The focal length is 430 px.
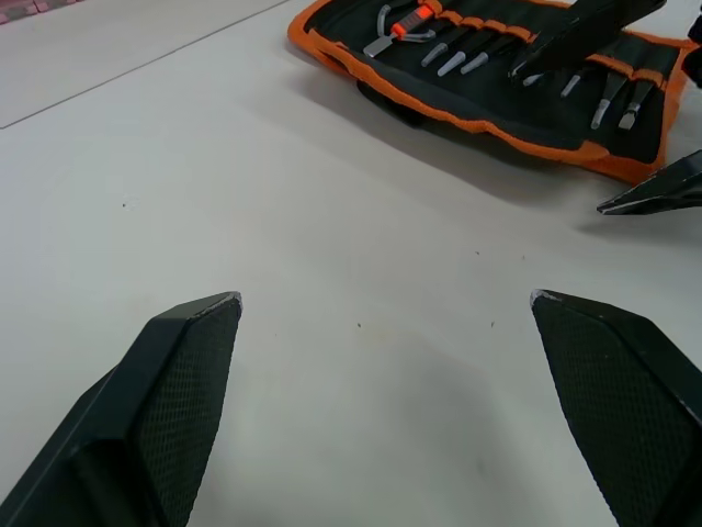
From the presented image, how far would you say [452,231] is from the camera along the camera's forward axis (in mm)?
163

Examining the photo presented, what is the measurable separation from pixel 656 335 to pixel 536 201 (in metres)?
0.115

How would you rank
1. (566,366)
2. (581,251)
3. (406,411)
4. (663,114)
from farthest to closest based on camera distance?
(663,114) > (581,251) > (406,411) > (566,366)

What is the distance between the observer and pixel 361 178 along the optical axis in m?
0.180

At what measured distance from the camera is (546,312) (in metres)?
0.095

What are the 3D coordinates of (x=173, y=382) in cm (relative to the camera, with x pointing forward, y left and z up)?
(6.5, 2.7, -1.8)

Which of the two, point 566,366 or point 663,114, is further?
point 663,114

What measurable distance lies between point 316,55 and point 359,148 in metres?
0.078

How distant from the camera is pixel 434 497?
0.342ft

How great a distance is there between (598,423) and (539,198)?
0.118 metres

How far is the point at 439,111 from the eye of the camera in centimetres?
19.2

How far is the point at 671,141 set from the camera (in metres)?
0.209

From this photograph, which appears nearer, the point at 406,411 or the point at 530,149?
the point at 406,411

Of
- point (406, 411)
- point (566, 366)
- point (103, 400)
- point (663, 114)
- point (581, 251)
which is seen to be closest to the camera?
point (103, 400)

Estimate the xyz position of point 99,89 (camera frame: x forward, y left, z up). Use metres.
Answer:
(0.215, 0.127, 0.087)

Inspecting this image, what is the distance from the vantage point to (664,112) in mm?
215

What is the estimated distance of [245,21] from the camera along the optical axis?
261 mm

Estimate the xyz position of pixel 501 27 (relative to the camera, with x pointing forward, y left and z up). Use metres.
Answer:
(0.255, -0.090, 0.140)

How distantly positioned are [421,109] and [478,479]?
15.3 centimetres

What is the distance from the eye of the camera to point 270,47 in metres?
0.241

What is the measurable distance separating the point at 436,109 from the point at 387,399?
132 mm

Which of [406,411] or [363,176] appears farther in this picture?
[363,176]
